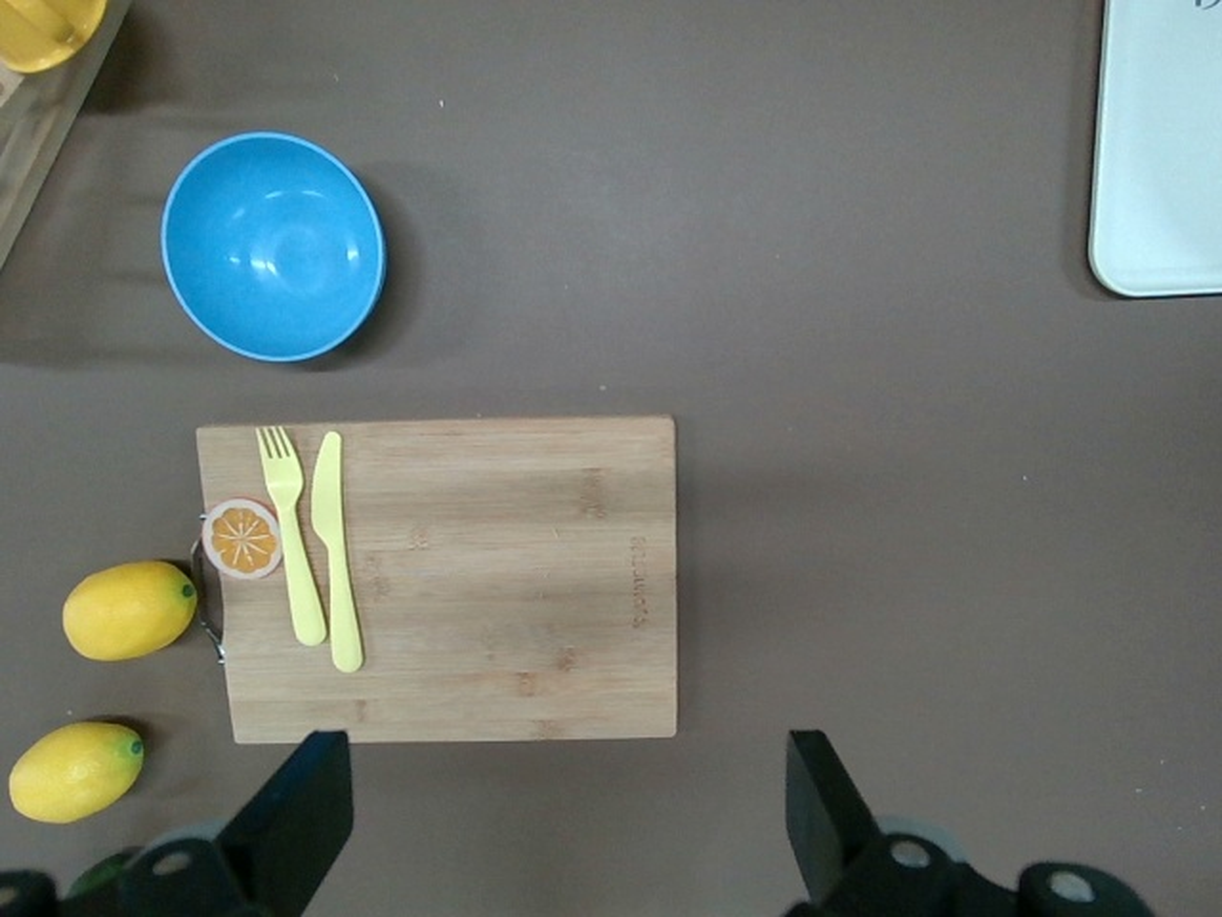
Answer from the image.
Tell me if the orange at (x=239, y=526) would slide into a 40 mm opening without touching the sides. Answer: No
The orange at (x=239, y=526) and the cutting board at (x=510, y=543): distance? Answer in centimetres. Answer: About 18.9 cm
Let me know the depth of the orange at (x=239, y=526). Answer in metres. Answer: About 0.513 m
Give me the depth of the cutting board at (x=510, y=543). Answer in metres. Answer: About 0.521 m
